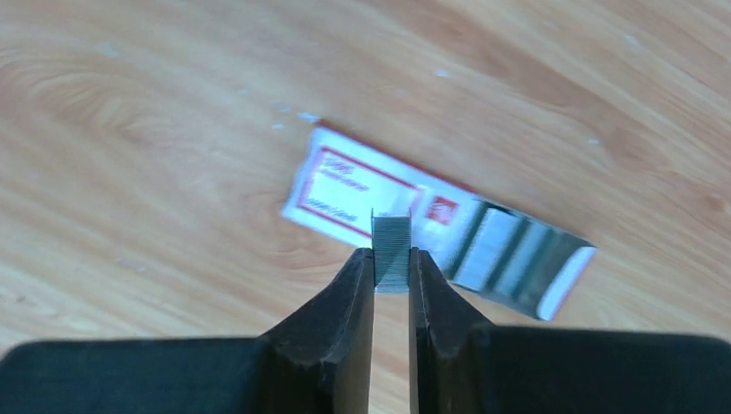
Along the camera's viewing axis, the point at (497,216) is 17.6 cm out.
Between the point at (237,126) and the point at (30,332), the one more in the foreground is the point at (237,126).
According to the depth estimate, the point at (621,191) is 18.1 cm from the camera.
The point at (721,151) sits 17.6 cm from the camera.
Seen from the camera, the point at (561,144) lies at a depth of 17.6 cm.
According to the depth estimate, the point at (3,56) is 17.3 cm from the camera.
